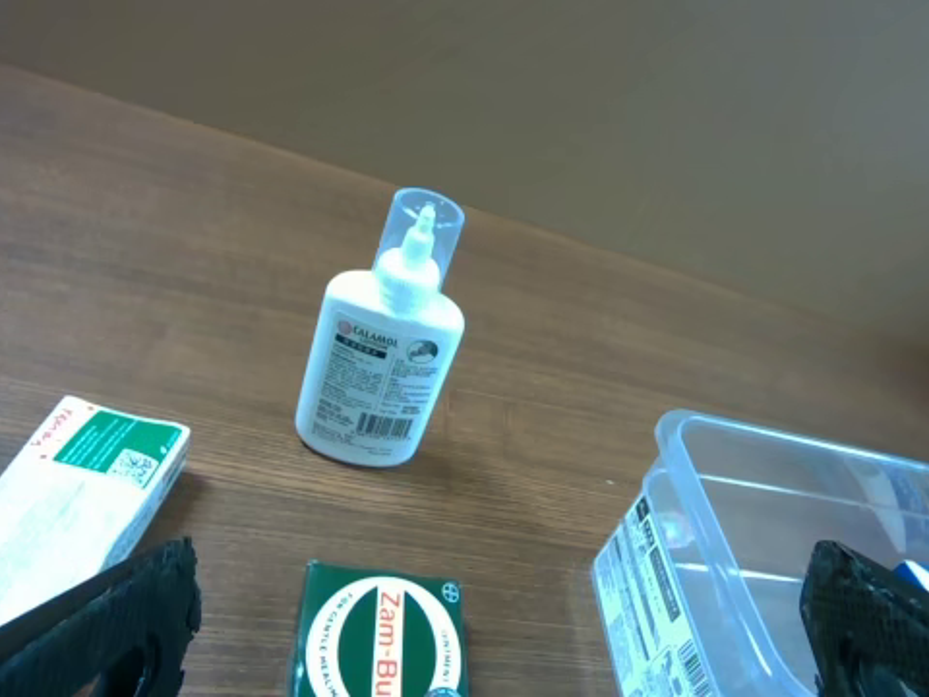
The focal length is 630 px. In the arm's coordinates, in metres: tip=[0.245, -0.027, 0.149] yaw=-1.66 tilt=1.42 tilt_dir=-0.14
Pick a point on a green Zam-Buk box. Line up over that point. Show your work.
Green Zam-Buk box: at (380, 630)
Where the gripper would land: below the image
Gap right in the image ≈ 0.004 m
Gap up in the image ≈ 0.067 m
Image right, in the arm's axes = (cos(yaw), sin(yaw)) = (cos(-1.66), sin(-1.66)) = (-0.089, -0.996)
Image up, in the arm's axes = (-sin(yaw), cos(yaw)) = (0.996, -0.089)
Move = gap right × image right + gap up × image up = 0.004 × (-0.089, -0.996) + 0.067 × (0.996, -0.089) = (0.066, -0.010) m
New position = tip + move = (0.245, -0.027) + (0.066, -0.010) = (0.311, -0.037) m
Distance to move = √(0.066² + (-0.010)²) = 0.067 m
Lined up to begin with (within 0.02 m)? 0.067 ≥ 0.02, so no
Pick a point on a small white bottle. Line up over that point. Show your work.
Small white bottle: at (389, 330)
Where the gripper would land: below the image
Gap right in the image ≈ -0.023 m
Gap up in the image ≈ 0.162 m
Image right, in the arm's axes = (cos(yaw), sin(yaw)) = (cos(-1.66), sin(-1.66)) = (-0.089, -0.996)
Image up, in the arm's axes = (-sin(yaw), cos(yaw)) = (0.996, -0.089)
Move = gap right × image right + gap up × image up = -0.023 × (-0.089, -0.996) + 0.162 × (0.996, -0.089) = (0.163, 0.008) m
New position = tip + move = (0.245, -0.027) + (0.163, 0.008) = (0.408, -0.019) m
Distance to move = √(0.163² + 0.008²) = 0.163 m
Lined up to begin with (within 0.02 m)? 0.163 ≥ 0.02, so no
